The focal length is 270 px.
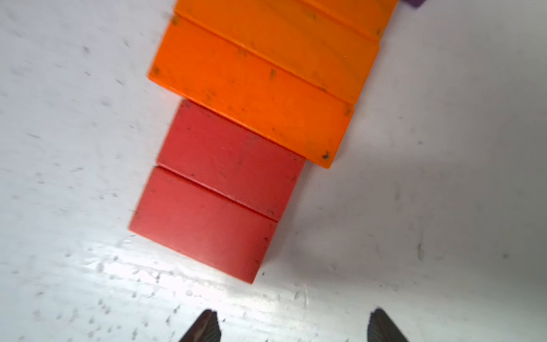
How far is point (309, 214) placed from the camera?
0.135 m

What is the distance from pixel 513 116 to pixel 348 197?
0.317 feet

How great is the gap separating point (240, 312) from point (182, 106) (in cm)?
9.9

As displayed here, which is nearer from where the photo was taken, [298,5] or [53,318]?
[298,5]

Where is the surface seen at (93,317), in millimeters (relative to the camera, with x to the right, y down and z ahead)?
(-89, 68, 140)

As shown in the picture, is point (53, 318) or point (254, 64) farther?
point (53, 318)

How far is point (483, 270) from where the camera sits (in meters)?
0.134

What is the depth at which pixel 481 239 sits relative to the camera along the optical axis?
134mm

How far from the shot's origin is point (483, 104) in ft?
0.430

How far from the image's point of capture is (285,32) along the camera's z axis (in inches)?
4.65

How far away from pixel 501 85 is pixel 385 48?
6.5 cm

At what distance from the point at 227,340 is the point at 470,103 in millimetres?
170

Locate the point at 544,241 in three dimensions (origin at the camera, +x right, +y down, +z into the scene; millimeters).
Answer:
(147, 36, 133)

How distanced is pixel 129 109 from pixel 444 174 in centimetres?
16.2

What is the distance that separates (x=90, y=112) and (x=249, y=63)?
0.082 metres

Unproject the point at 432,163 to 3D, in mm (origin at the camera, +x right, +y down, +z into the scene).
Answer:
(83, -4, 133)

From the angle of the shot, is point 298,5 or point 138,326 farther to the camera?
point 138,326

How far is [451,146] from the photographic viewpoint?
0.433 feet

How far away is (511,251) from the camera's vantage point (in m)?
0.133

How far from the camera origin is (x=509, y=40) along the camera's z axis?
0.425 feet

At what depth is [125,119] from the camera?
13.6cm
